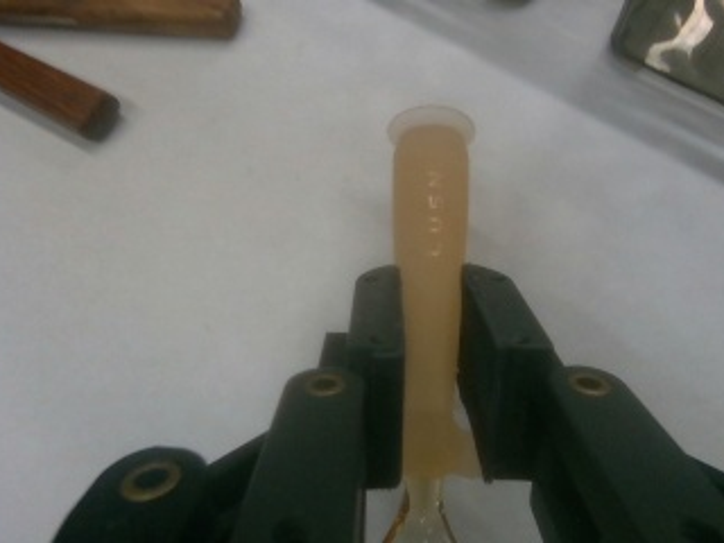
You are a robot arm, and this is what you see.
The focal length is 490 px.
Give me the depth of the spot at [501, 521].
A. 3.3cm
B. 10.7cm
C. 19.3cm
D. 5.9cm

B

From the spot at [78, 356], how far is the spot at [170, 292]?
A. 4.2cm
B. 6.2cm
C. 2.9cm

C

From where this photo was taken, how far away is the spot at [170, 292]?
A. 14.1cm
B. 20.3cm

A

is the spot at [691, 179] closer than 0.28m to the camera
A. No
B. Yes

B

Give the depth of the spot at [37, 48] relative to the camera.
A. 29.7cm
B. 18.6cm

B

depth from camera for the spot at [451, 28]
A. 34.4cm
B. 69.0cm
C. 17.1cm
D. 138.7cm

C

